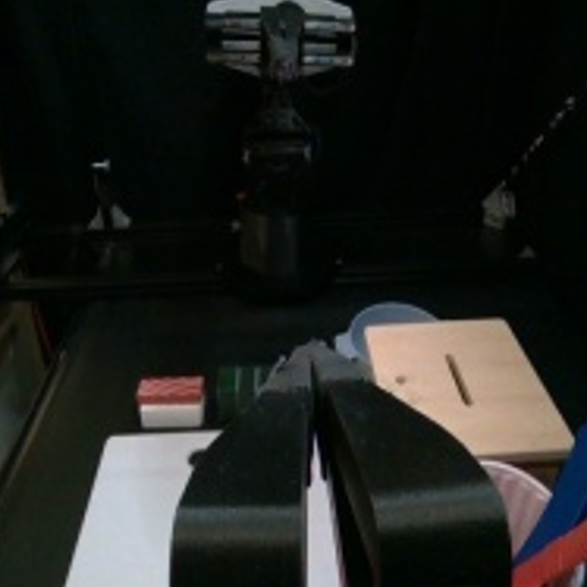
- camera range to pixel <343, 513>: 11.2 centimetres.
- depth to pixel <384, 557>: 7.2 centimetres.
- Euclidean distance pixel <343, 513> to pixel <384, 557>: 4.1 centimetres.
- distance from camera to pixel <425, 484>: 7.7 centimetres.
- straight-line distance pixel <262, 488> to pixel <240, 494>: 0.4 centimetres.
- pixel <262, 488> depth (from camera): 7.7 centimetres.
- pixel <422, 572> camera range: 7.1 centimetres.
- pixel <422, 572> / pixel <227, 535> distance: 2.9 centimetres.
